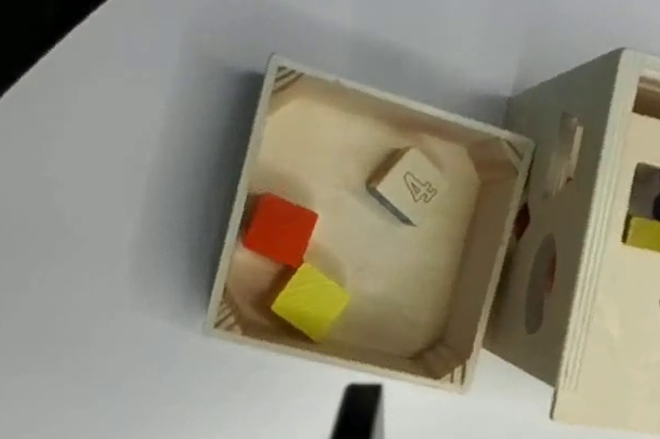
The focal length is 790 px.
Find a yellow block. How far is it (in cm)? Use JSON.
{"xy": [311, 302], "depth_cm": 41.0}
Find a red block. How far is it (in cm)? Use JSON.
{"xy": [281, 229], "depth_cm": 40.0}
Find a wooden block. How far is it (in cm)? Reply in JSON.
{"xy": [409, 185], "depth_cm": 41.2}
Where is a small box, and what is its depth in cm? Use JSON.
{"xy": [392, 288], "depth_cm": 44.8}
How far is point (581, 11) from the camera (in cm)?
46.1
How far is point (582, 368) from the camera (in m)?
0.338
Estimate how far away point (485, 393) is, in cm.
47.6
